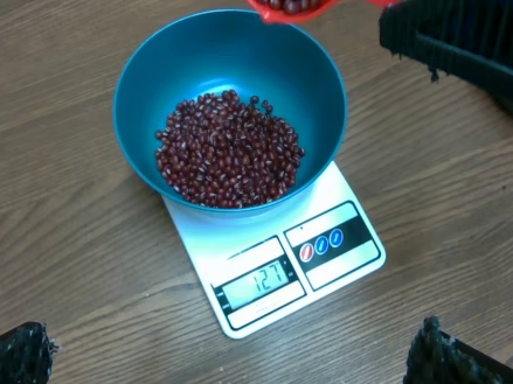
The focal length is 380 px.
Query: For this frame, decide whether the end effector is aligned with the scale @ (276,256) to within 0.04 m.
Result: no
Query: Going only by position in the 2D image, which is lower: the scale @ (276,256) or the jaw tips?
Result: the jaw tips
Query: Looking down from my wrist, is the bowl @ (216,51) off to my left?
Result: yes
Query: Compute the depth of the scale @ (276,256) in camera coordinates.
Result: 0.320 m
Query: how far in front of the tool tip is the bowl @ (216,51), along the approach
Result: 0.283 m
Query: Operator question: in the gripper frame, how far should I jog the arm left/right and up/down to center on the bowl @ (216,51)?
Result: left 0.016 m / up 0.052 m
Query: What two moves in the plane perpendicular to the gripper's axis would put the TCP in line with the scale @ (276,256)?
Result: right 0.034 m / down 0.103 m
